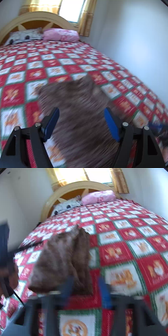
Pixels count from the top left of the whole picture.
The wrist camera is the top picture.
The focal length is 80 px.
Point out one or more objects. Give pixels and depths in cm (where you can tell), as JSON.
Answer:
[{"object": "curved wooden headboard", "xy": [31, 17]}, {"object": "red teddy-bear bedspread", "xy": [18, 72], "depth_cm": 28.3}, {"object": "brown knitted garment", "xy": [78, 110], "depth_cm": 21.6}, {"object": "grey patterned pillow", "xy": [23, 36], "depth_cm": 74.5}, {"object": "pink pillow", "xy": [60, 34], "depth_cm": 97.1}, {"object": "white wall", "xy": [141, 45], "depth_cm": 91.2}]

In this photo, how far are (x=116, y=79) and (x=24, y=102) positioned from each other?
492 millimetres

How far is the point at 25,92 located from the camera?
8.44 inches

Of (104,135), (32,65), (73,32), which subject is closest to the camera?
(104,135)

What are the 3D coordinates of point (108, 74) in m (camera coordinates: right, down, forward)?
(0.161, -0.061, 0.494)

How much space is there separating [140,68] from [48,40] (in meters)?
1.455

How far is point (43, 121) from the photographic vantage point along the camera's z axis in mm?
71

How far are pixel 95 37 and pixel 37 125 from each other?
81.79 inches

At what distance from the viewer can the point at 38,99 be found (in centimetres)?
20.6

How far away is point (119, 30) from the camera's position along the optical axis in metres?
1.209

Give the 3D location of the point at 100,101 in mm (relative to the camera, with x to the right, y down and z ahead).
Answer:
(58, 60, 267)

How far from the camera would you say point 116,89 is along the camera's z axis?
0.387 metres

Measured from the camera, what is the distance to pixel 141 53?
951 millimetres

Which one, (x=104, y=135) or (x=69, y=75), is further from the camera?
(x=69, y=75)

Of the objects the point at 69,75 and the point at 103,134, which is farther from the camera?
the point at 69,75

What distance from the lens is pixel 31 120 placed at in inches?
6.07

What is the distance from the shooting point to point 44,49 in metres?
0.581

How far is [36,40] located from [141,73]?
5.443ft
